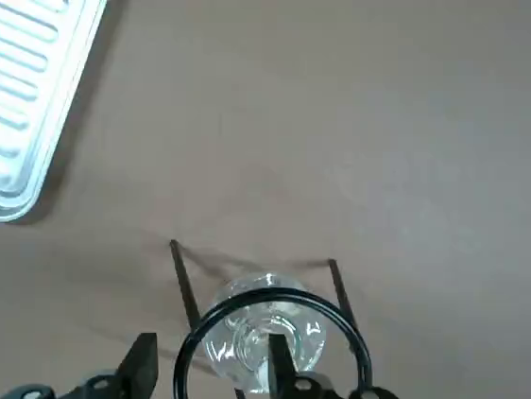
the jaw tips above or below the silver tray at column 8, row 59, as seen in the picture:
Below
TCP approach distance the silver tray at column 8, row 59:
10 cm
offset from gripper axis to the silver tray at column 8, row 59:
Left by 14 cm, up by 15 cm
